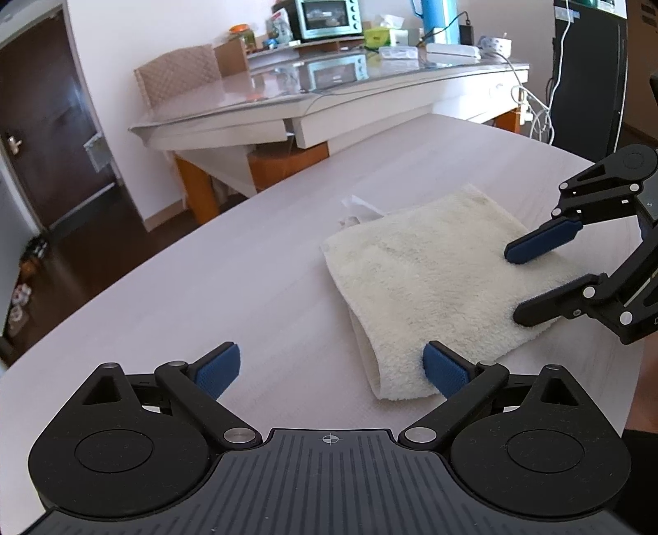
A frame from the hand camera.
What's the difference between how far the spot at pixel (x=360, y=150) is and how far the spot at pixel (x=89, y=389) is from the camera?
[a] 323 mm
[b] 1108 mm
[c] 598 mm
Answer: [a]
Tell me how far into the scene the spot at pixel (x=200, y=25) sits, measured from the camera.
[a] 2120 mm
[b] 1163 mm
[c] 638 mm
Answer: [b]
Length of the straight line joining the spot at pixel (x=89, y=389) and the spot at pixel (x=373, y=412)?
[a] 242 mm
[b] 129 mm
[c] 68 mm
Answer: [b]
